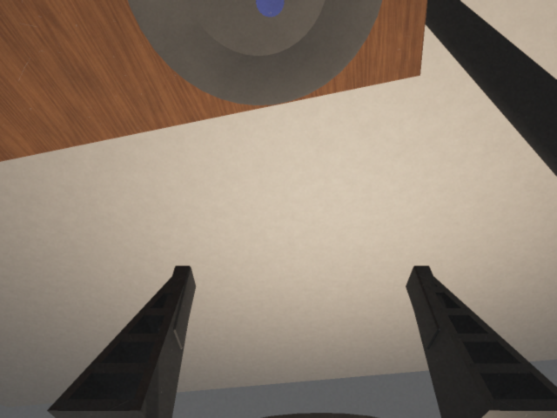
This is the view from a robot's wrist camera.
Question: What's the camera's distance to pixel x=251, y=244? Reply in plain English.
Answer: Along the camera's viewing axis, pixel x=251, y=244 is 2.045 m out.

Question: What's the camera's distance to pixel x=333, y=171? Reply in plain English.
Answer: Along the camera's viewing axis, pixel x=333, y=171 is 1.637 m out.

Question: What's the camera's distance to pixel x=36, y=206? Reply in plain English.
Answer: Along the camera's viewing axis, pixel x=36, y=206 is 1.777 m out.

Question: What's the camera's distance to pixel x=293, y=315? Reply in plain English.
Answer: Along the camera's viewing axis, pixel x=293, y=315 is 2.745 m out.

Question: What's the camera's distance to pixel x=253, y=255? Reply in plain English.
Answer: Along the camera's viewing axis, pixel x=253, y=255 is 2.130 m out.

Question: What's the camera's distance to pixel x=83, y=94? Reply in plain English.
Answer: Along the camera's viewing axis, pixel x=83, y=94 is 0.362 m out.

